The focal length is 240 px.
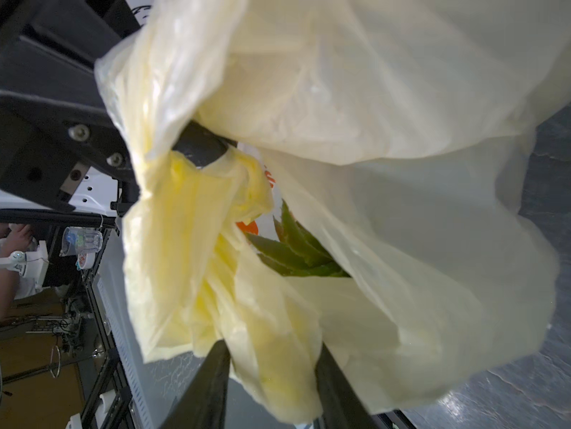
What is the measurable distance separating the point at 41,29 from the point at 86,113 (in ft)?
0.098

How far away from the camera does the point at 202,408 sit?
6.1 centimetres

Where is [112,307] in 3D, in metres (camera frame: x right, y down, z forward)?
(-0.506, 0.253, 0.666)

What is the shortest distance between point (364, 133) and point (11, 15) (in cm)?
12.2

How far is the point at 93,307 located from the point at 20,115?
89.7cm

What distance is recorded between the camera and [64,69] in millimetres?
75

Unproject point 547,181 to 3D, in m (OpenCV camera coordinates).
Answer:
(0.231, -0.028, 0.230)

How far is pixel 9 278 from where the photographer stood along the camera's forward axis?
3.096 ft

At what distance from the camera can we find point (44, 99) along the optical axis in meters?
0.073

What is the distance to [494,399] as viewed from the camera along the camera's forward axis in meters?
0.238

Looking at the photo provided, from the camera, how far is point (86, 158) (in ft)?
0.354

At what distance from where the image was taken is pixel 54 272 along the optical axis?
3.554ft

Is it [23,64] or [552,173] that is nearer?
[23,64]

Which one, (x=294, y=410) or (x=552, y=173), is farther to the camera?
(x=552, y=173)

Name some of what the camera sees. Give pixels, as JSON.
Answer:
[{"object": "pineapple", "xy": [299, 248]}]

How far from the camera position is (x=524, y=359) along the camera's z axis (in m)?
0.230

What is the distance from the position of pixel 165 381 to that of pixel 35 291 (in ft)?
3.472

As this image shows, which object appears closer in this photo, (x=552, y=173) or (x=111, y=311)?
(x=552, y=173)
